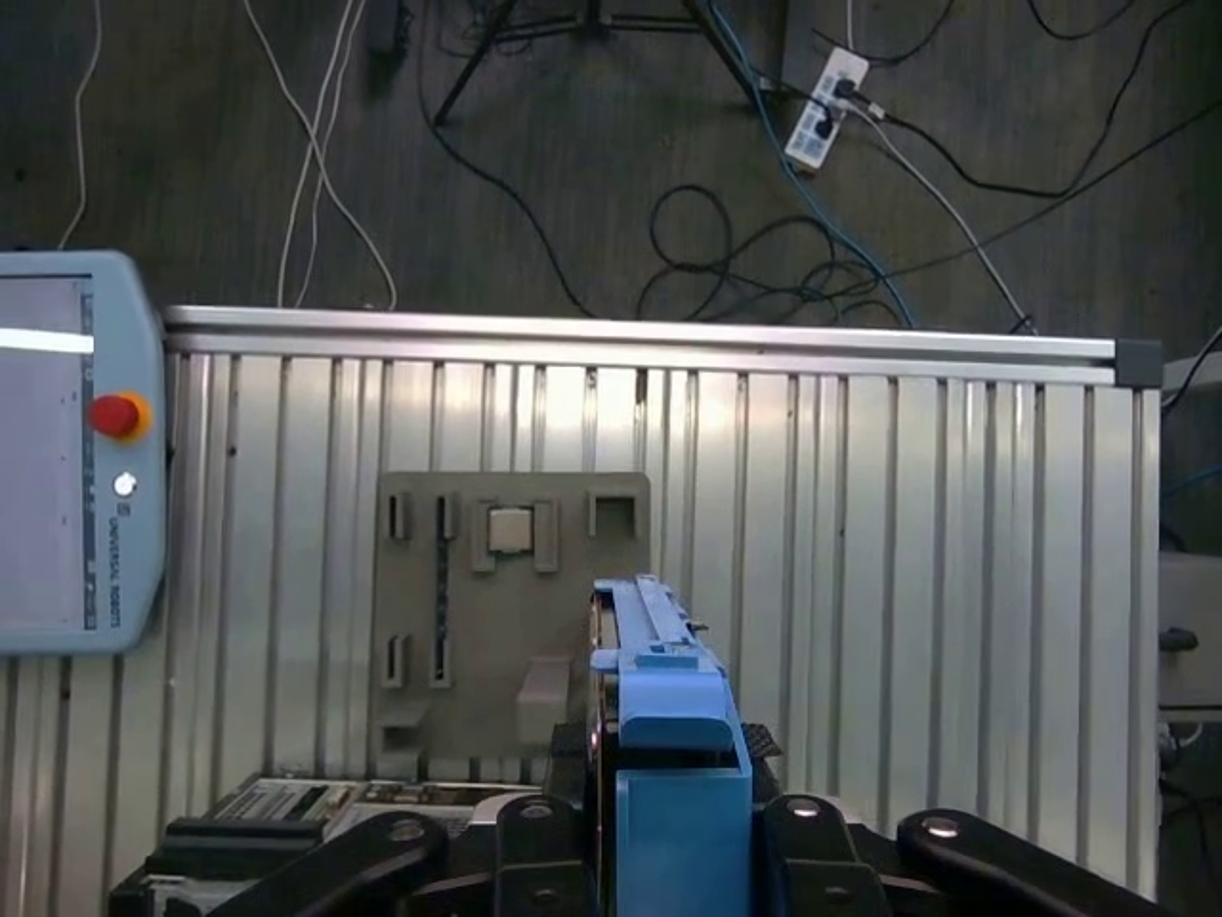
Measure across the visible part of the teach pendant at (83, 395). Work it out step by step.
True size ≈ 29.4 cm
Edge pixels: (83, 251), (83, 652)
Size in the image = 652 - 251 = 401 px
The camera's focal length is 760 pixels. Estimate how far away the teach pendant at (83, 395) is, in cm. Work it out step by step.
Depth = focal length · true size / size in the image = 760 · 29.4 / 401 = 55.7 cm
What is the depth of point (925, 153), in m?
1.467
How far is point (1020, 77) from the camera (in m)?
1.477
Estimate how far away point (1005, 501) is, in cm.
59.9
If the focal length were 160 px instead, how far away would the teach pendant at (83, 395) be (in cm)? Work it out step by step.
Depth = focal length · true size / size in the image = 160 · 29.4 / 401 = 11.7 cm
